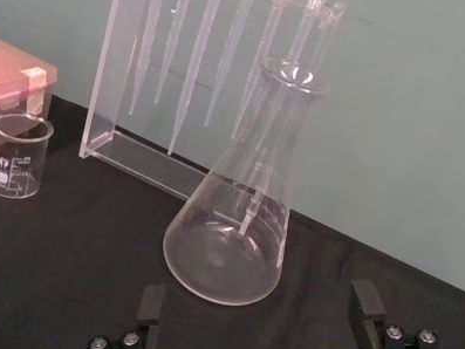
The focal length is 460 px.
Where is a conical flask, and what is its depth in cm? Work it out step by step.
Pixel: (223, 246)
Opposite edges: (199, 296), (319, 85)
Size in pixels = sqrt((319 - 199)^2 + (296 - 85)^2) = 243 px
True size: about 15.4 cm
Depth = focal length * true size / size in pixels = 460 * 15.4 / 243 = 29.2 cm
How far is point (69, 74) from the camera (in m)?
0.773
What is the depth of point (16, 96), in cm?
36.1
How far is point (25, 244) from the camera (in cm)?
29.1
